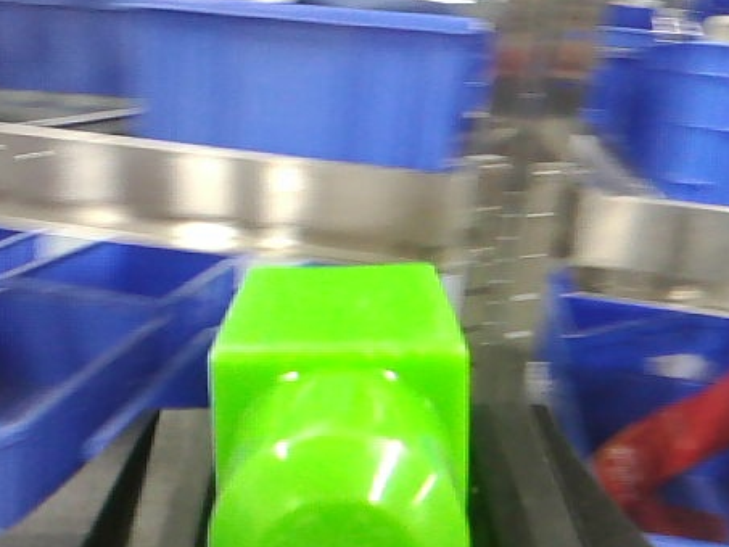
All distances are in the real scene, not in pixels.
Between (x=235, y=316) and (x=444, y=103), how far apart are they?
2.287 feet

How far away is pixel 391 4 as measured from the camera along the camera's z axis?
879 mm

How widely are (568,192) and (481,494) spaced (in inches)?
28.07

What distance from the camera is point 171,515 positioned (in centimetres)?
9.7

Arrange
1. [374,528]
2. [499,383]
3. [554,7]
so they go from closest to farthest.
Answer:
[374,528] → [499,383] → [554,7]

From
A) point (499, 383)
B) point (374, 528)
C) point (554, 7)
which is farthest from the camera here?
point (554, 7)

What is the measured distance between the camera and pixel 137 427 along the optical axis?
0.377 ft

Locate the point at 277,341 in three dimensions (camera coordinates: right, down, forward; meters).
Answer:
(-0.011, 0.008, 0.097)

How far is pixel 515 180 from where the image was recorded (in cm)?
77.8

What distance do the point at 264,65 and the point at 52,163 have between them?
0.25 m

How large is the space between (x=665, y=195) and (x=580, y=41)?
0.625 ft

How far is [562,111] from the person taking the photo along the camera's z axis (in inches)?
30.07

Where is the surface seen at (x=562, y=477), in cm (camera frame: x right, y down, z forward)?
(2.4, 2.5, 10.1)

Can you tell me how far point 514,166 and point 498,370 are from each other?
0.67 metres

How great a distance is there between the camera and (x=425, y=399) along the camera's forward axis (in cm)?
9.6

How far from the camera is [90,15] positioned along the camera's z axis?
3.496 ft

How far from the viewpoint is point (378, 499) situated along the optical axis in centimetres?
8.5

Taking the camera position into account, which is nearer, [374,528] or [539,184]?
[374,528]

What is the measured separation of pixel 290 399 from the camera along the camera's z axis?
0.09 m

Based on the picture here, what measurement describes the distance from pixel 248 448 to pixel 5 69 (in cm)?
117.7

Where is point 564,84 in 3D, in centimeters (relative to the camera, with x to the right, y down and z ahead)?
(18.8, -17.9, 75.7)

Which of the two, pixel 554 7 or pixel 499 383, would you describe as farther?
pixel 554 7

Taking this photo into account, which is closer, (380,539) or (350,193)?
(380,539)
